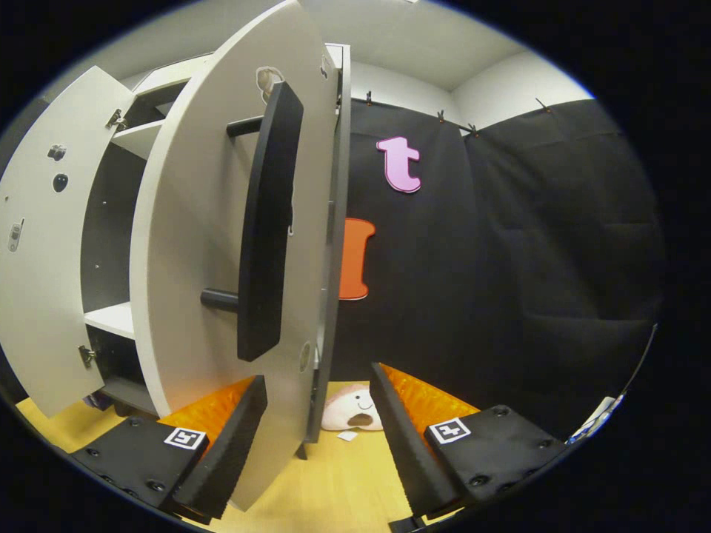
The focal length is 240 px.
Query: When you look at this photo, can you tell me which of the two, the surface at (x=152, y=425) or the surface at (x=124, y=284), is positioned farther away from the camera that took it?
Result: the surface at (x=124, y=284)
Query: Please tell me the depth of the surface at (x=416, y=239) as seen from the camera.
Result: 0.868 m
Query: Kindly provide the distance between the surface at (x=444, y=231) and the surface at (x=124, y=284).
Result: 1.080 m
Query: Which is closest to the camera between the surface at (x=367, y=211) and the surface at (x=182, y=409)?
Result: the surface at (x=182, y=409)
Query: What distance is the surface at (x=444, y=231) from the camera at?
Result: 0.901 m
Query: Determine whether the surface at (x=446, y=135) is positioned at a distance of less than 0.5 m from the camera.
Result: no
